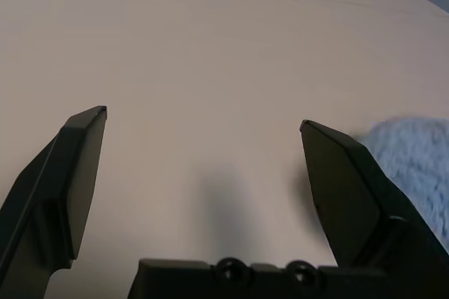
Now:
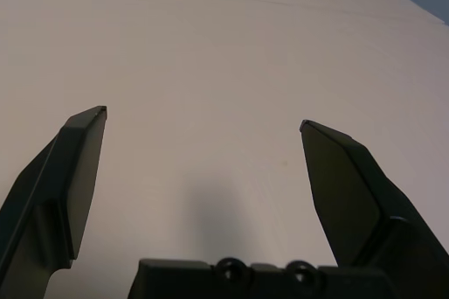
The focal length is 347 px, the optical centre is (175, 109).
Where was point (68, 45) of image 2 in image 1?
[68, 35]
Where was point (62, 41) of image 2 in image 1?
[62, 31]
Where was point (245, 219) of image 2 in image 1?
[248, 215]
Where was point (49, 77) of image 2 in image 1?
[48, 68]
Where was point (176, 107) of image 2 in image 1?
[178, 100]
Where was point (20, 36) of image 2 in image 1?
[19, 25]
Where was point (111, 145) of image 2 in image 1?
[112, 139]
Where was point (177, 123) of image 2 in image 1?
[179, 117]
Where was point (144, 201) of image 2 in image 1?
[146, 197]
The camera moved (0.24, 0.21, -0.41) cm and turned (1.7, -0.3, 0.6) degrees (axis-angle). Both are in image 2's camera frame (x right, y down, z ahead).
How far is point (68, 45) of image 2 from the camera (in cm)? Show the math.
Same point in image 1: (68, 35)
Lens distortion: small
With the camera's turn undone = (68, 35) rotated by (-1.7, 0.3, -0.6) degrees = (70, 47)
Shift in x = 70 - 68 = 2 px, too small to triangulate
Depth by eye: about 23.2 cm
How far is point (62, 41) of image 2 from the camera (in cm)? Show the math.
Same point in image 1: (62, 31)
Lens distortion: small
With the camera's turn undone = (62, 31) rotated by (-1.7, 0.3, -0.6) degrees = (64, 43)
Shift in x = 64 - 62 = 2 px, too small to triangulate
Depth by eye: about 23.2 cm
